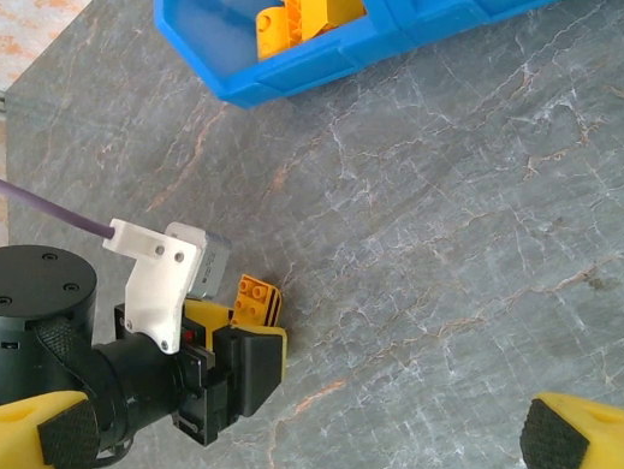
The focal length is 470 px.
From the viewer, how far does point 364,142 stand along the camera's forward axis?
1.123 feet

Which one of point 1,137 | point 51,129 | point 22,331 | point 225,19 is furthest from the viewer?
point 1,137

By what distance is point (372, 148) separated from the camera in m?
0.338

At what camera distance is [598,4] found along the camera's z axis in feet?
0.851

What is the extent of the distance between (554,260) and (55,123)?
64.6 centimetres

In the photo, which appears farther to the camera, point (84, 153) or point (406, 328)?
point (84, 153)

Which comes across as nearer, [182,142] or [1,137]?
[182,142]

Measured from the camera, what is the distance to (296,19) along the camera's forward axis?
0.350 meters

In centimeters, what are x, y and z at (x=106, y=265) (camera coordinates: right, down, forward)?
(-23.8, 3.5, 53.8)

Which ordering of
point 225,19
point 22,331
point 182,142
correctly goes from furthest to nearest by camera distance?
point 182,142 > point 225,19 > point 22,331

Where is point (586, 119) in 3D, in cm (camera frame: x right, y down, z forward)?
(15.1, -6.3, 25.9)

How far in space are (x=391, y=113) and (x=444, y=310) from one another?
5.52 inches

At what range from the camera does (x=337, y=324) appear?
13.57 inches

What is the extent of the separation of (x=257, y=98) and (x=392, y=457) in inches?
10.88

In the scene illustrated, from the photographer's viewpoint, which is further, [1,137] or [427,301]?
[1,137]

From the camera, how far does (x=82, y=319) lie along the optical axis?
212 millimetres

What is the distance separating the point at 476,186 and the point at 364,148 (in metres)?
0.088

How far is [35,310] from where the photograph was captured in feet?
0.628

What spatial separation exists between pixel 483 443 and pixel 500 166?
16.5 cm

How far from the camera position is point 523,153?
27.7 cm

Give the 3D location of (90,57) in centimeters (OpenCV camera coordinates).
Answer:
(-28.6, -22.9, 60.0)

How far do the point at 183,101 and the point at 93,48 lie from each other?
0.220 m

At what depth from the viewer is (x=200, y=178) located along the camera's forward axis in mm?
449
